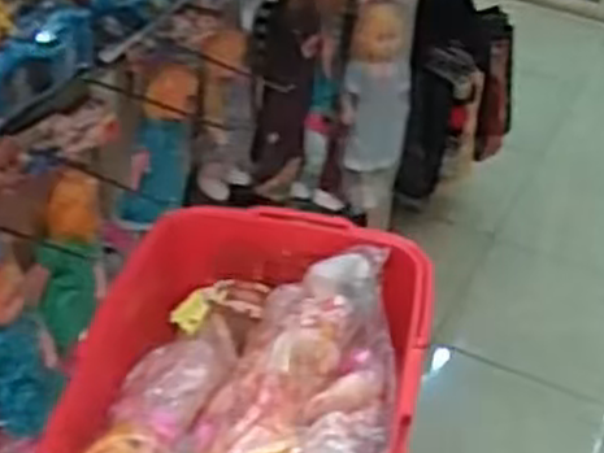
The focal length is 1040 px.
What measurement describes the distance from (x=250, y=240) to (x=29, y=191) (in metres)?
0.403

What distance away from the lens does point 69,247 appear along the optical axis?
4.459ft

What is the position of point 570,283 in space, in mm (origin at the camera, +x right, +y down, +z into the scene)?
(593, 126, 2263)

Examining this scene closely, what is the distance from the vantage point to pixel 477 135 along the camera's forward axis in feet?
7.239

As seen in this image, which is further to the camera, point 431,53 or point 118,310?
point 431,53

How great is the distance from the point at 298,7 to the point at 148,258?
97.6 centimetres

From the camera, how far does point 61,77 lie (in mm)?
1065

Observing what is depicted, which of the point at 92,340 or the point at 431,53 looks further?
the point at 431,53

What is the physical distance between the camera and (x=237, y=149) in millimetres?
1873

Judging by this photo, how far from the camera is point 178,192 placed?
1.657 meters

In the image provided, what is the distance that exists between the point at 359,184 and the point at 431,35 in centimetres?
34.8

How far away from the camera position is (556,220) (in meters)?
2.482

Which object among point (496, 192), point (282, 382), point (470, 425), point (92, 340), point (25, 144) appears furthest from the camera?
point (496, 192)

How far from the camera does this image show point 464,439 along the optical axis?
1.812m

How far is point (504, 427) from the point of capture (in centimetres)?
184.5

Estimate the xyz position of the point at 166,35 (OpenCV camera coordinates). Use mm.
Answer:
(-200, -283, 1559)

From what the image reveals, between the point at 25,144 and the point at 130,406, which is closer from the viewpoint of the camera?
the point at 130,406

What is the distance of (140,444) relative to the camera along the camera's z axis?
85.4 cm

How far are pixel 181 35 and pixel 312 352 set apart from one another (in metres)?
0.818

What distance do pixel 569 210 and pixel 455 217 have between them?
36.7cm

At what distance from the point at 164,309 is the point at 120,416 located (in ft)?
0.477

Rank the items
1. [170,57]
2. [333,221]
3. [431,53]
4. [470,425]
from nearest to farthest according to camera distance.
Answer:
[333,221] < [170,57] < [470,425] < [431,53]

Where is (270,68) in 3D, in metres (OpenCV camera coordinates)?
(-0.059, -0.301, 1.982)
